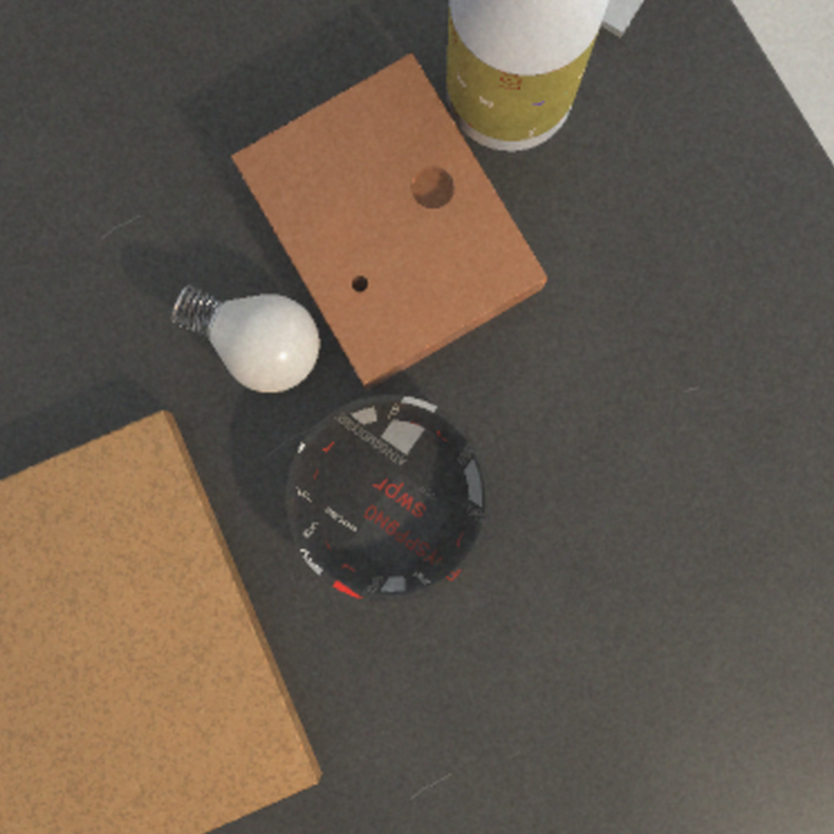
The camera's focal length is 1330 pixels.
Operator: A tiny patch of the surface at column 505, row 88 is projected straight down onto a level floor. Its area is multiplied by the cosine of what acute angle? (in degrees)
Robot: about 90 degrees
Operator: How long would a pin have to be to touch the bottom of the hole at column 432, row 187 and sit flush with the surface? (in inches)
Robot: about 0.3 in
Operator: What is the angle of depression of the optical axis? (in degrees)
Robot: about 86 degrees
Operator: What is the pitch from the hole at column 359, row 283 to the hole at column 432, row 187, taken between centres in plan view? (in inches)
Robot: about 1.9 in
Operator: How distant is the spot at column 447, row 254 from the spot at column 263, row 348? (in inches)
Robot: about 3.2 in
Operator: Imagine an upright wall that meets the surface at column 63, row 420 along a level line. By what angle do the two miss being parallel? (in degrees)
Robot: about 90 degrees
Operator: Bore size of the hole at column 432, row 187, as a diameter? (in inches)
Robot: about 0.7 in
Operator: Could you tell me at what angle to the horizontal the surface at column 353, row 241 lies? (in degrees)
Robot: about 0 degrees
